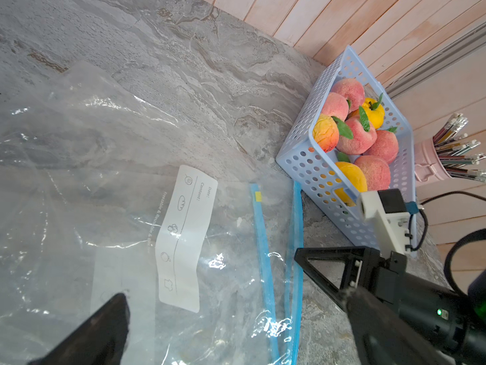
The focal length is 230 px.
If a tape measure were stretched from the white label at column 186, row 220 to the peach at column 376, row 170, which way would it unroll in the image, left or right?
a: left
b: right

b: right

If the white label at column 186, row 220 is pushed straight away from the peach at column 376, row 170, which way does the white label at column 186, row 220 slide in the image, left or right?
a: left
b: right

a: left

